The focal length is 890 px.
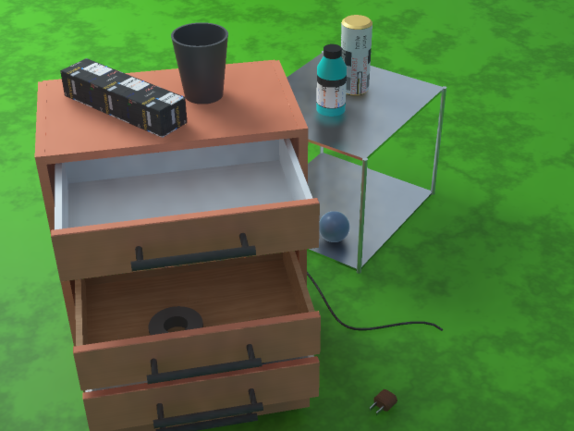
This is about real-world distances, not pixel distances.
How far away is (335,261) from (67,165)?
0.58 meters

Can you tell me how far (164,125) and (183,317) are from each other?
257 mm

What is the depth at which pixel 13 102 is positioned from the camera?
2054mm

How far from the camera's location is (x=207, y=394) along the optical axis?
116.0 centimetres

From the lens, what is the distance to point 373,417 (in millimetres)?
1297

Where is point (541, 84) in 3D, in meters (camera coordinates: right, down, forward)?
(0.609, -0.313, 2.116)

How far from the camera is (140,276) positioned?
4.187 feet

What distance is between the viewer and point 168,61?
221.6 cm

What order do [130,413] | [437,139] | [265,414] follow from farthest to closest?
[437,139] > [265,414] > [130,413]

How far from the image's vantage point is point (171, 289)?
1.26 m

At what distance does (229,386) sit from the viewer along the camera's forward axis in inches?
45.63

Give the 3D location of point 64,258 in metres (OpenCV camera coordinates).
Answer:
(-0.249, 0.048, 1.008)

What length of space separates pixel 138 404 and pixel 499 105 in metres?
1.22

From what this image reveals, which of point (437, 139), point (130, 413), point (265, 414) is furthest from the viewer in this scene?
point (437, 139)

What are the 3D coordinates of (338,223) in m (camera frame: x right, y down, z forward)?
(0.092, 0.014, 1.586)

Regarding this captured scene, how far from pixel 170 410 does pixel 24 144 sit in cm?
93.7

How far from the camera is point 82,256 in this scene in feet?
3.32

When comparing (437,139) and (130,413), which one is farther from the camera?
(437,139)

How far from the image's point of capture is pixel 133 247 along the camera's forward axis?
3.341ft

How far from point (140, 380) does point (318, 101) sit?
2.037ft

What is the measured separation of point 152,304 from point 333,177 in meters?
0.66
